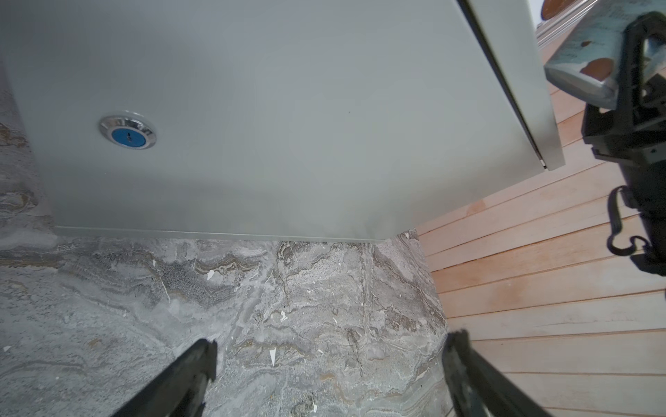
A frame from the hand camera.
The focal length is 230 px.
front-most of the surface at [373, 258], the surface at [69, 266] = The surface at [69, 266]
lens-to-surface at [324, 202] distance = 29.1cm
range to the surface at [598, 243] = 52.3cm
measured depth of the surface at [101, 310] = 22.6cm
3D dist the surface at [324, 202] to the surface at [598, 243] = 66.1cm
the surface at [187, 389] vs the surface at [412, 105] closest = The surface at [187, 389]
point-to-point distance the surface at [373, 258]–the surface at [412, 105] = 40.7cm
